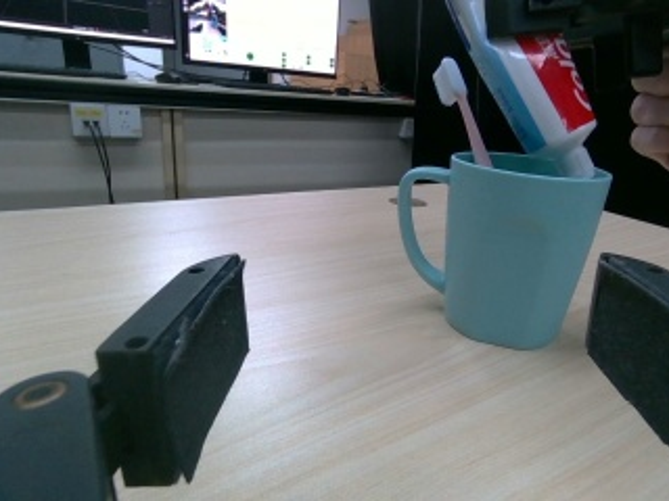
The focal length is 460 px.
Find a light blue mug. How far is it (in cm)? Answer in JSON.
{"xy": [523, 211], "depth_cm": 22.5}
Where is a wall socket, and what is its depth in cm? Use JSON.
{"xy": [118, 117], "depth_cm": 123.1}
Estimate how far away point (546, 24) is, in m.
0.222
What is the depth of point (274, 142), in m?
1.556
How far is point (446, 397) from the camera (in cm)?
21.3
